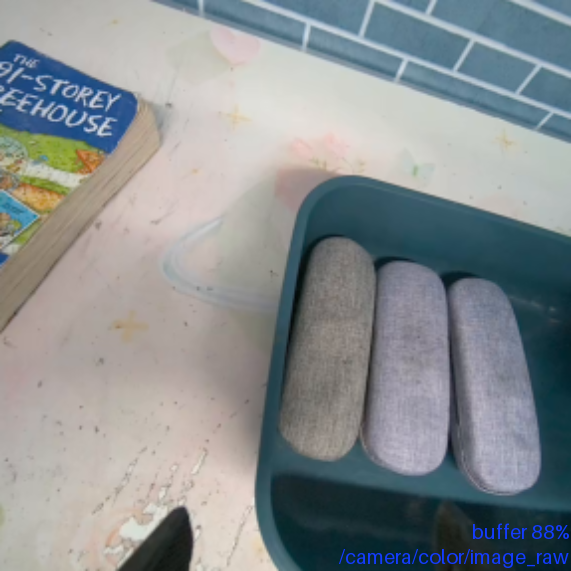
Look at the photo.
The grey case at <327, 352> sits 14.4 cm from the gripper's fingertips.
